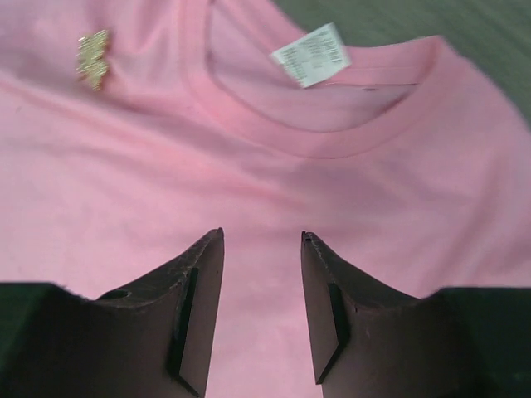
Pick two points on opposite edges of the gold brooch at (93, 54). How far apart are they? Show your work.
Real size ≈ 3.9 cm
Edge pixels: (93, 35), (93, 89)
Apparent size = 89 - 35 = 54 px
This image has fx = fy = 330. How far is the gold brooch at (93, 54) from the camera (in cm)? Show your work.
Distance = focal length × real size / apparent size = 330 × 3.9 / 54 = 23.8 cm
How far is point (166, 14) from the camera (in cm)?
22.3
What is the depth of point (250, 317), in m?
0.244
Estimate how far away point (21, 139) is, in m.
0.267
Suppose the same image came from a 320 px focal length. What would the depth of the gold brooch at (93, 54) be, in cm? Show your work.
Distance = focal length × real size / apparent size = 320 × 3.9 / 54 = 23.1 cm
